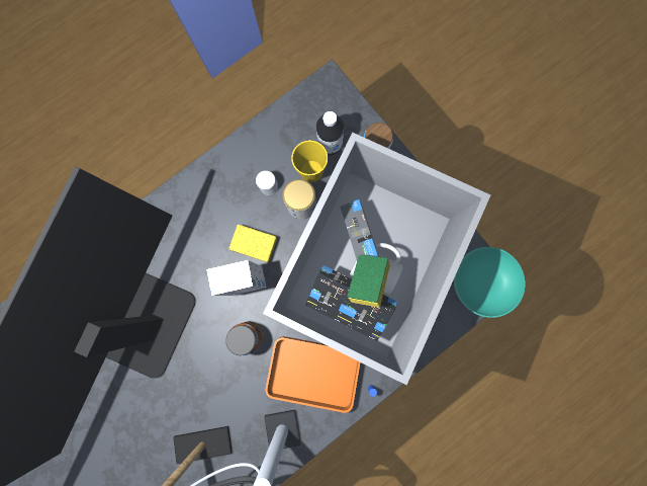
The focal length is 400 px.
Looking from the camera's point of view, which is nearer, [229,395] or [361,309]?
[361,309]

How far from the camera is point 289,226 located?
101.2 cm

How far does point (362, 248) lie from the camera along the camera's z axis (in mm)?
887

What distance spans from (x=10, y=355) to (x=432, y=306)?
681 mm

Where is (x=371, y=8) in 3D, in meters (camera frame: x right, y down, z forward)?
(0.252, -1.228, 2.111)

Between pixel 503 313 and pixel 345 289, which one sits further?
pixel 503 313

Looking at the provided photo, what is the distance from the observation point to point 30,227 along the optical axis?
199.1cm

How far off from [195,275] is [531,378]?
1.632 m

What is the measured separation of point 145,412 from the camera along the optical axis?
3.151ft

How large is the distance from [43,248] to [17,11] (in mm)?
2383

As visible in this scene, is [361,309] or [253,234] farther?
[253,234]

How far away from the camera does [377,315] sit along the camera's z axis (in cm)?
86.9

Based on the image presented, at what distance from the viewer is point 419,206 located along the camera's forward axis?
101.0cm

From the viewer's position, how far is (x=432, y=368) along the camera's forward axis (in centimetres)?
187.2

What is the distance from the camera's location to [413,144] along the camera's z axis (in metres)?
2.012

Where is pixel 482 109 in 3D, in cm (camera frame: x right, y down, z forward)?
(80.3, -67.0, 202.9)

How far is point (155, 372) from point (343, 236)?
55.8 centimetres

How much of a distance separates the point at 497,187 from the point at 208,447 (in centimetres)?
170.3

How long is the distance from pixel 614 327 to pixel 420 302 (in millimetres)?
1535

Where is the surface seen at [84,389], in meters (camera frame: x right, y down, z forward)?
(-0.474, 0.289, 0.797)

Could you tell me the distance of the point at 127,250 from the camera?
2.452 ft
